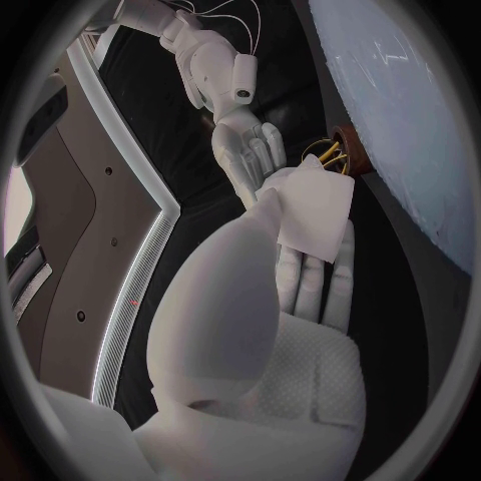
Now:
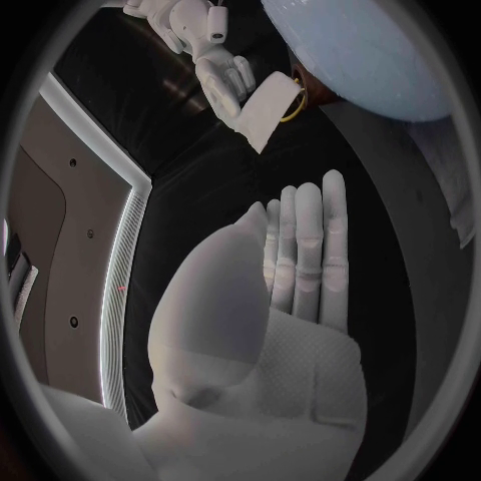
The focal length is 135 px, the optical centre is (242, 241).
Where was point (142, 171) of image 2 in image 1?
[173, 197]
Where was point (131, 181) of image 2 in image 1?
[161, 204]
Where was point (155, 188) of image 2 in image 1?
[183, 216]
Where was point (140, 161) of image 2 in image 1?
[173, 187]
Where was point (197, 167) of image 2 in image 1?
[226, 207]
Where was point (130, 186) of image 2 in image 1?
[160, 209]
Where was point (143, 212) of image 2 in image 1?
[168, 236]
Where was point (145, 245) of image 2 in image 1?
[165, 268]
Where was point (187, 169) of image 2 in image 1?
[216, 207]
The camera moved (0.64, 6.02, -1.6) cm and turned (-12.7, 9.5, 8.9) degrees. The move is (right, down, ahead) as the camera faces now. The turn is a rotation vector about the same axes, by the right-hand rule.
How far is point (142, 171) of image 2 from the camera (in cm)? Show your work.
Match in image 1: (173, 197)
Lens distortion: too large to triangulate
Depth ≈ 119.9 cm
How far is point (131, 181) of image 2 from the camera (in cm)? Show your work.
Match in image 1: (161, 204)
Lens distortion: too large to triangulate
Depth ≈ 108.0 cm
